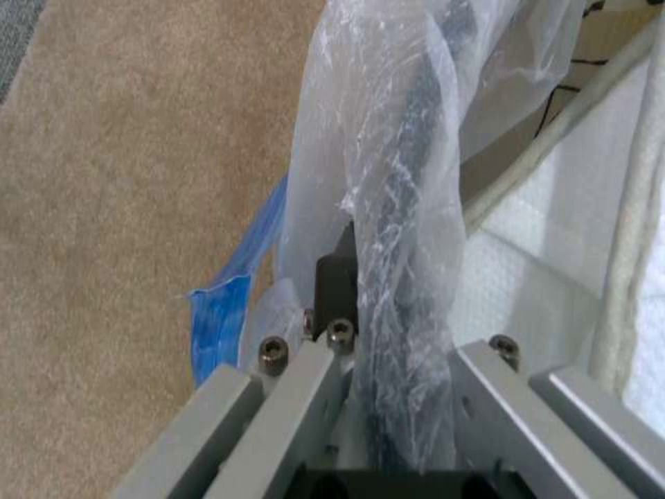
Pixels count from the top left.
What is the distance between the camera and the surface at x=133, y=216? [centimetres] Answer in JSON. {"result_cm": 38.6}
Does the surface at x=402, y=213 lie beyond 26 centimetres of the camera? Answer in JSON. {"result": false}
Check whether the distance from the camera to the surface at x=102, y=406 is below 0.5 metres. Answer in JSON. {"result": true}
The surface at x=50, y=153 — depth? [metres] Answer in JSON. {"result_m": 0.384}
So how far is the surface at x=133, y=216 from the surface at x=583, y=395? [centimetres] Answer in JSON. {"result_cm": 42.4}
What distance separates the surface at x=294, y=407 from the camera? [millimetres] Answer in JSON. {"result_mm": 75}
